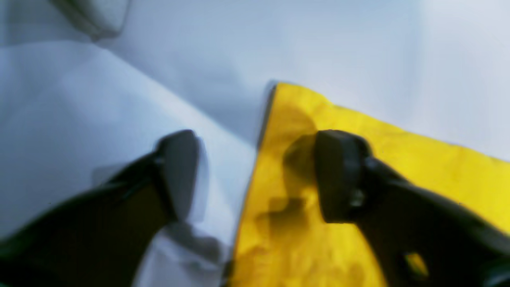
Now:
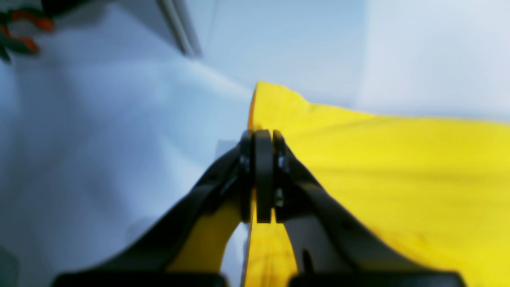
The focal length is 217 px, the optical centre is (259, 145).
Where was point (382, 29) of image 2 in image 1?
[438, 10]
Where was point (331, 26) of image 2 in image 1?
out of view
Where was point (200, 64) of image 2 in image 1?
[98, 50]
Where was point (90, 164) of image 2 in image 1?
out of view
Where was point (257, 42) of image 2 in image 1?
[209, 14]
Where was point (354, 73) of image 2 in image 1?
[383, 92]
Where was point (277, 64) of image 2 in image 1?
[245, 62]
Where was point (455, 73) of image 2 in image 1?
out of view
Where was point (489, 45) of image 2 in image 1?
out of view
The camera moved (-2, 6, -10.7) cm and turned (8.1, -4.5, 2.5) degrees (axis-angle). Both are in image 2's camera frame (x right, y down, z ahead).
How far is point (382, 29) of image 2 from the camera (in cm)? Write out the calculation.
Match in image 1: (438, 10)
Lens distortion: small
Corrected for the turn = (438, 10) rotated by (-8.1, 4.5, -2.5) degrees = (447, 34)
Disparity in x = 447 - 382 = 65 px
Pixels from centre = 447 - 259 = 188 px
Depth = (focal length * move right - pixels from centre * move ahead) / disparity = (217 * (-2) - 188 * (-10.7)) / 65 = (-434 - (-2011.6)) / 65 = 1577.6 / 65 = 24.3 cm
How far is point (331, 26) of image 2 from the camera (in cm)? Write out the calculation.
Match in image 1: out of view, so can't triangulate
Depth by eye: about 24.7 cm
